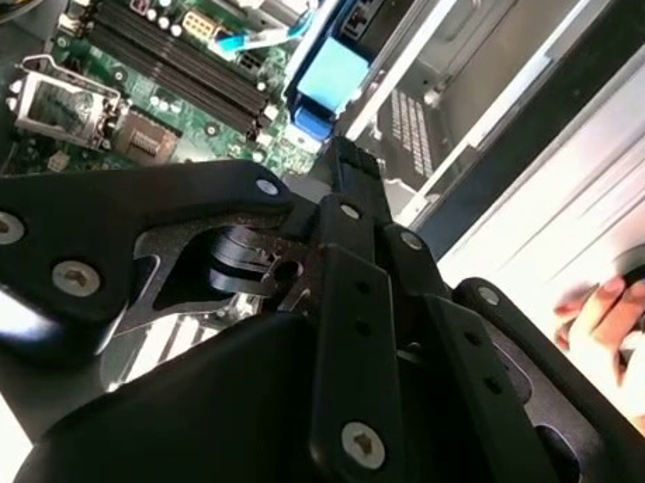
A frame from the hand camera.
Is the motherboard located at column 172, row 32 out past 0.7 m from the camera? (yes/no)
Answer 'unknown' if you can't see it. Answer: No
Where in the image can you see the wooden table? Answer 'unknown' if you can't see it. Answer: unknown
